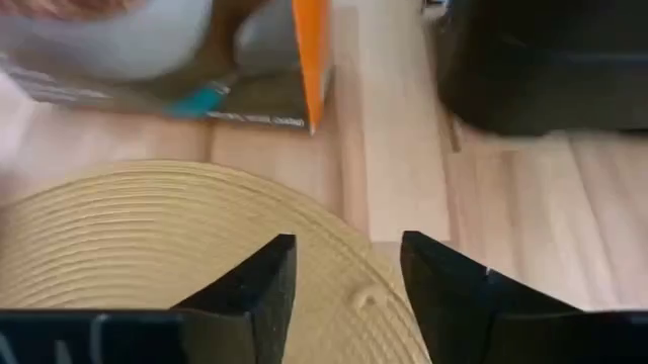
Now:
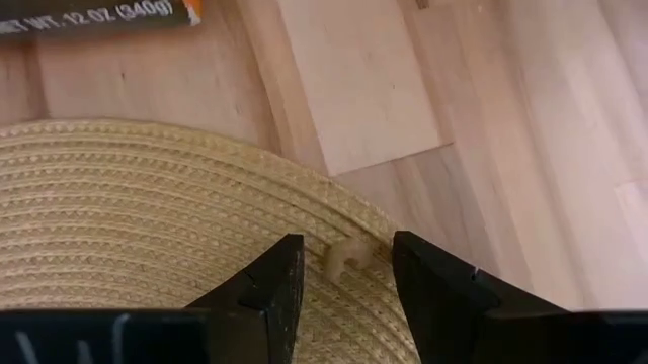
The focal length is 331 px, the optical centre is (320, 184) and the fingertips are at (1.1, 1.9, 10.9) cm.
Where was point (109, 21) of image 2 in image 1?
[267, 123]
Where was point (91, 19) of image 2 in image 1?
[258, 120]
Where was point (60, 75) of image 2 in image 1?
[224, 142]
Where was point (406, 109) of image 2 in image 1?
[431, 212]
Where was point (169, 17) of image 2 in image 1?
[299, 128]
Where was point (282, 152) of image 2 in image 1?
[344, 219]
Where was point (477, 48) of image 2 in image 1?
[488, 185]
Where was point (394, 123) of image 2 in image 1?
[421, 218]
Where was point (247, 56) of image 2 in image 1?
[337, 158]
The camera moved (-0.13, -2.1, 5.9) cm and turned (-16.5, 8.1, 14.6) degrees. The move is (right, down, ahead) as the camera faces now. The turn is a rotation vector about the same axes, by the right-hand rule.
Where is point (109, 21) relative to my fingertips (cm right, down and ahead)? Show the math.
In image 1: (267, 123)
Lens distortion: small
Corrected for the turn = (267, 123) rotated by (16.5, -8.1, -14.6) degrees = (181, 37)
Disparity in x = 181 - 109 = 72 px
Pixels from centre = 181 - 320 = -139 px
Depth = (focal length × move right - pixels from centre × move ahead) / disparity = (331 × (-0.13) - (-139) × 5.9) / 72 = (-43.03 - (-820.1)) / 72 = 777.07 / 72 = 10.8 cm
Right of the camera = (x - centre x) × depth / focal length = (109 - 320) × 10.8 / 331 = -6.9 cm
Down from the camera = (y - centre y) × depth / focal length = (21 - 184) × 10.8 / 331 = -5.3 cm
Offset = (right, down, depth) - fingertips = (-6.9, -5.3, 10.8) - (1.1, 1.9, 10.9) = (-8.0, -7.2, -0.1) cm
Would closing now pinch that exact spot? no
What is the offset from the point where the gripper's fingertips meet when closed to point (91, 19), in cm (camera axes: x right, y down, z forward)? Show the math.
In image 1: (258, 120)
Lens distortion: small
Corrected for the turn = (258, 120) rotated by (16.5, -8.1, -14.6) degrees = (169, 36)
Disparity in x = 169 - 91 = 78 px
Pixels from centre = 169 - 320 = -151 px
Depth = (focal length × move right - pixels from centre × move ahead) / disparity = (331 × (-0.13) - (-151) × 5.9) / 78 = (-43.03 - (-890.9)) / 78 = 847.87 / 78 = 10.9 cm
Right of the camera ≈ -7.7 cm
Down from the camera ≈ -5.5 cm
Offset = (right, down, depth) - fingertips = (-7.7, -5.5, 10.9) - (1.1, 1.9, 10.9) = (-8.8, -7.4, 0.0) cm
Would closing now pinch that exact spot? no
